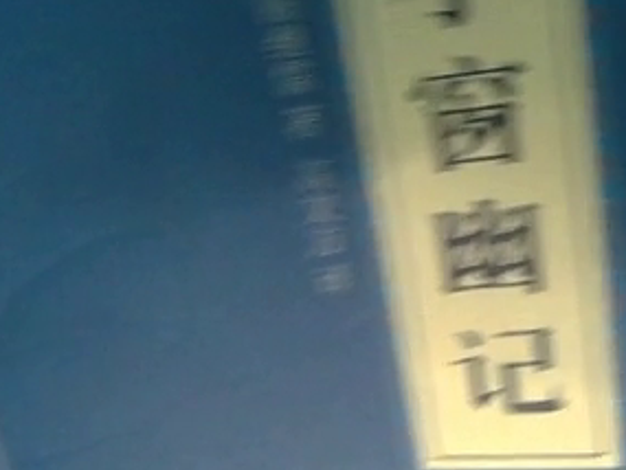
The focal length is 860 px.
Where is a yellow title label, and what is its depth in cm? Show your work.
Pixel: (479, 178)
Opposite edges: (361, 155), (595, 129)
Size in pixels = sqrt((595 - 361)^2 + (155 - 129)^2) = 235 px
Real size ≈ 3.2 cm
Depth = focal length * real size / size in pixels = 860 * 3.2 / 235 = 11.7 cm
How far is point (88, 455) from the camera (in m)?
0.148
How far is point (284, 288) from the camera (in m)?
0.129
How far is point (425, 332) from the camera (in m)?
0.127
